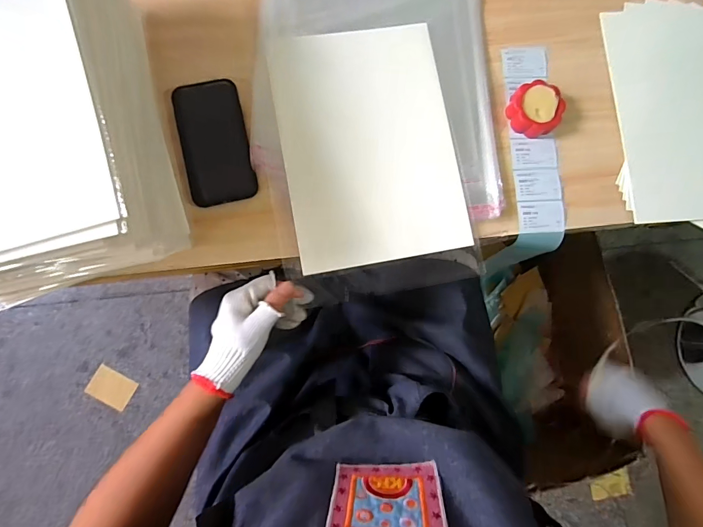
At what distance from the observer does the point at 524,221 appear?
1.573 ft

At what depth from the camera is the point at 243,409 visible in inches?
19.86

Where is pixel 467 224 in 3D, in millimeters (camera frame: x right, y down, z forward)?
(142, -48, 466)

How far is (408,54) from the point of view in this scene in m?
0.489

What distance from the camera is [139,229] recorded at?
0.365 meters

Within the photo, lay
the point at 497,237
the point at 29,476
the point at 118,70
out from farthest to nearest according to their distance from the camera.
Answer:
the point at 29,476 > the point at 497,237 > the point at 118,70

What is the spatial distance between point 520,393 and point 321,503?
0.888 meters

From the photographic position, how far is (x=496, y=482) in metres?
0.279

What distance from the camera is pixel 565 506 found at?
1200 mm

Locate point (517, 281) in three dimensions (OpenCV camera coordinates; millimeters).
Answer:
(448, 49, 1030)

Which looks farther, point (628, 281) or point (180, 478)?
point (628, 281)

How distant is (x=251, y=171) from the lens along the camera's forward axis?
0.462m

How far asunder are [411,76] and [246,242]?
0.966ft

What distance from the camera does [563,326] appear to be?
0.993m

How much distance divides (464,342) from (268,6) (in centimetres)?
50.6

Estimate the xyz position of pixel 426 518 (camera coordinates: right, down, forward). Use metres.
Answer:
(0.051, 0.175, 0.263)

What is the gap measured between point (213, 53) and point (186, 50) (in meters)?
0.031

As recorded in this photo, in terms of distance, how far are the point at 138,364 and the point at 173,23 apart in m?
1.044

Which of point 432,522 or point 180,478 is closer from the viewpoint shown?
point 432,522

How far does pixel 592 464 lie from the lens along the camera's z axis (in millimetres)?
782

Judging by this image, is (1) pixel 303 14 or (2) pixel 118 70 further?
(1) pixel 303 14

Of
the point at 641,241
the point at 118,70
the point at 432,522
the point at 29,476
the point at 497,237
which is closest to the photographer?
the point at 432,522

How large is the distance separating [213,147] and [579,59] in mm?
494
